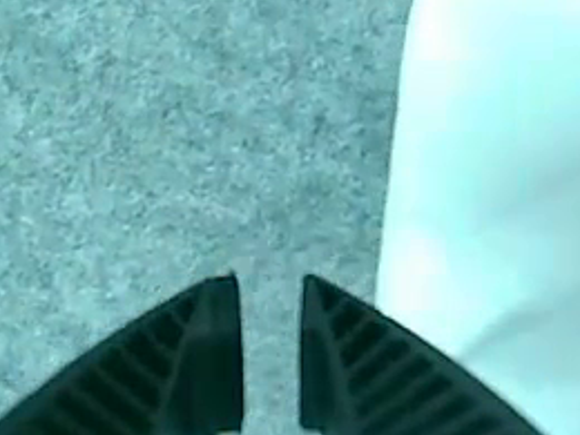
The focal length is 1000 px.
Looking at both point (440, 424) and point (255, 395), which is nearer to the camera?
point (440, 424)

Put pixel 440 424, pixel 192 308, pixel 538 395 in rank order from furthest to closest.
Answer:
1. pixel 538 395
2. pixel 192 308
3. pixel 440 424

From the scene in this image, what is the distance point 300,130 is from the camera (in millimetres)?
221

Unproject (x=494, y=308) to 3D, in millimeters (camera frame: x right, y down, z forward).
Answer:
(34, 15, 167)

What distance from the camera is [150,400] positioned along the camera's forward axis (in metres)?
0.112

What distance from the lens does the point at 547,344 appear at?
161 millimetres

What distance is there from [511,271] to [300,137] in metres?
0.070

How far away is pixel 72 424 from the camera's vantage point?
0.105 meters

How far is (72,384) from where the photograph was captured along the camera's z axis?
0.111 m

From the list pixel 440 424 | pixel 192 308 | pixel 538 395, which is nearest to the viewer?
pixel 440 424

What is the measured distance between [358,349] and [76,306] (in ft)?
0.426

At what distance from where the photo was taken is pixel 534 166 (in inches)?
6.56

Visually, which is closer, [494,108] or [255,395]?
[494,108]

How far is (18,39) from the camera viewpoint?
0.231 m

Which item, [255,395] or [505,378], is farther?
[255,395]

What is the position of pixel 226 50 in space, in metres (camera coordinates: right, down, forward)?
(-0.014, -0.037, 0.222)

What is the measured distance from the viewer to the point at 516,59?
16.9 cm

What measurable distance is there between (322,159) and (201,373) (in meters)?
0.105

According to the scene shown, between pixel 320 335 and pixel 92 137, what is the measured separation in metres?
0.122

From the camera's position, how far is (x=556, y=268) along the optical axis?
16.2 centimetres

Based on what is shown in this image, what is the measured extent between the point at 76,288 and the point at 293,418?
2.26 inches

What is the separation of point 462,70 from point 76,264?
10.6 centimetres

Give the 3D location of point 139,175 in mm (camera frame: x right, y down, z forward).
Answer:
(-34, -10, 229)
